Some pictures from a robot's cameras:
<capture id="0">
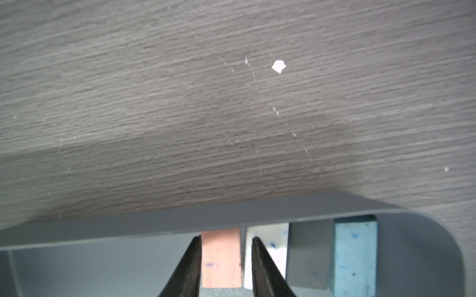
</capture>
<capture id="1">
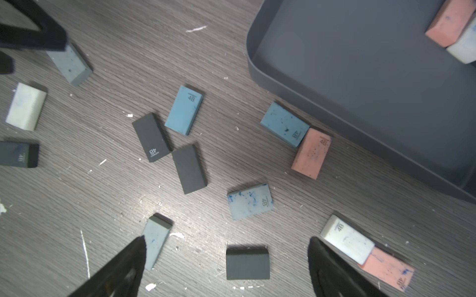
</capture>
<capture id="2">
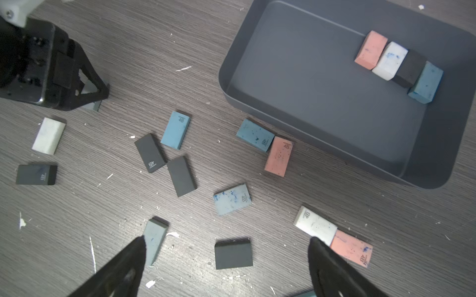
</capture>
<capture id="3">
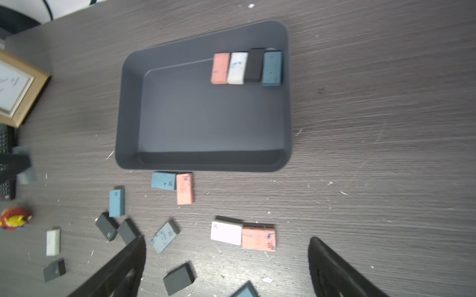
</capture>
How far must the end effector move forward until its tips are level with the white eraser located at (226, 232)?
10.0 cm.
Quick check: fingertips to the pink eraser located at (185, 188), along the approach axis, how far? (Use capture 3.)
14.5 cm.
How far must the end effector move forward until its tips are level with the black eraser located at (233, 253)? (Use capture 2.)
6.4 cm.
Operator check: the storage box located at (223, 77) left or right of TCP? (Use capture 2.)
Left.
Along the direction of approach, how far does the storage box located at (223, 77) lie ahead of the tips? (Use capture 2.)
16.6 cm.
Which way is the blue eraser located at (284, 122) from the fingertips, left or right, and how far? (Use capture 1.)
5.3 cm to the right.
